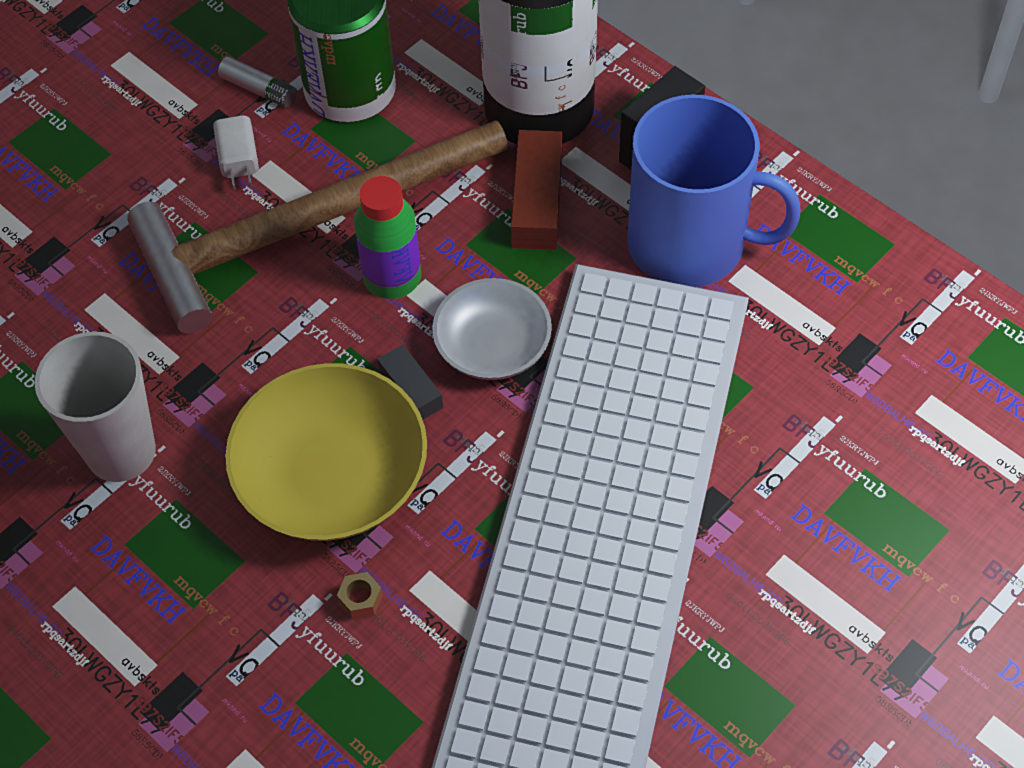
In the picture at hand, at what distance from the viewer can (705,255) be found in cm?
125.3

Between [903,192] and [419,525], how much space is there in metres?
1.354

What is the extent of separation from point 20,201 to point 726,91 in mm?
1331

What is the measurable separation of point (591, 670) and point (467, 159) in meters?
0.428

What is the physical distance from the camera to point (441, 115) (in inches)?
54.24

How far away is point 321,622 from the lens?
115.2cm

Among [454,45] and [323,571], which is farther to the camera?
[454,45]

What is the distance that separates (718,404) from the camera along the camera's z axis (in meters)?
1.217

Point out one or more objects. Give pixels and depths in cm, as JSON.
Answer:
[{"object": "plug", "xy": [236, 147], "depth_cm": 133.5}, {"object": "bowl", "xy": [326, 451], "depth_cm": 121.5}]

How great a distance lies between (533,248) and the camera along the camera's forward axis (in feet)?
4.286

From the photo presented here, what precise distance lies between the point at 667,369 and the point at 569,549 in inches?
6.31

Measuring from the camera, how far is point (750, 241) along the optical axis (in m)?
1.276

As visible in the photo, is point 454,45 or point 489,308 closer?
point 489,308

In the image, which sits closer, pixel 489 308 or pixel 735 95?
pixel 489 308

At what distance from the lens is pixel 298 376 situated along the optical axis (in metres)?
1.217

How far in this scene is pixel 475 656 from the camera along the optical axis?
3.682 ft

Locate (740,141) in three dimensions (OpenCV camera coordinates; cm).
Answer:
(16.5, -17.5, 124.4)

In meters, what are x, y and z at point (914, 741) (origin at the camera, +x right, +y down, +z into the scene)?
(0.257, 0.228, 1.101)
